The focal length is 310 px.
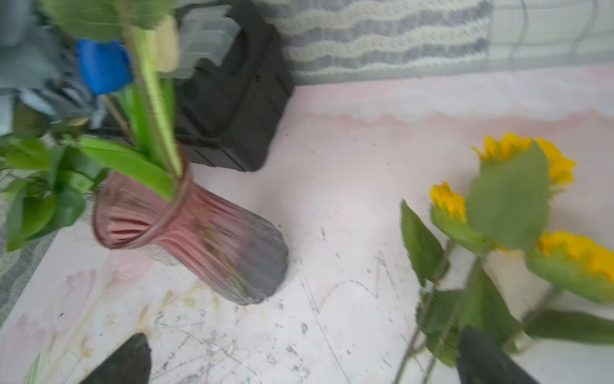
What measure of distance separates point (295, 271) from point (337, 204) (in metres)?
0.101

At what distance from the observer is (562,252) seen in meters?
0.268

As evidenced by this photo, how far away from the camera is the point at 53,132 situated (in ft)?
0.991

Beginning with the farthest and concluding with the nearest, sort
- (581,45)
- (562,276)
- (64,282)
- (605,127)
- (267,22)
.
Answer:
1. (64,282)
2. (267,22)
3. (581,45)
4. (605,127)
5. (562,276)

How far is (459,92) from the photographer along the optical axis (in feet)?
1.446

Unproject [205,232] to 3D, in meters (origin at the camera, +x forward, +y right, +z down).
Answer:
(0.302, -0.099, 0.036)

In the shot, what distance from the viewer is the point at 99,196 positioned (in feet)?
0.904

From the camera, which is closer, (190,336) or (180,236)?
(180,236)

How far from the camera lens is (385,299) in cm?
36.3

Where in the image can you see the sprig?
(597, 264)

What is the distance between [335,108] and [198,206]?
30.7 cm

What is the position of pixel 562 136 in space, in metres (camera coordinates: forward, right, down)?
(0.368, 0.296, -0.061)

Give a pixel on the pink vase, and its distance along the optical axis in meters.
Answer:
(195, 244), 0.301 meters

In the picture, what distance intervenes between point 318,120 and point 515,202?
12.15 inches

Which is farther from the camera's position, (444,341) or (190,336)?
(190,336)

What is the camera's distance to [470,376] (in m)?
0.094

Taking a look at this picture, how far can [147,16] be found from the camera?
0.169 m

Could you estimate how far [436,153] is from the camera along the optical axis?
41.5 cm

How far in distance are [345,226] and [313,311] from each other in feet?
0.346
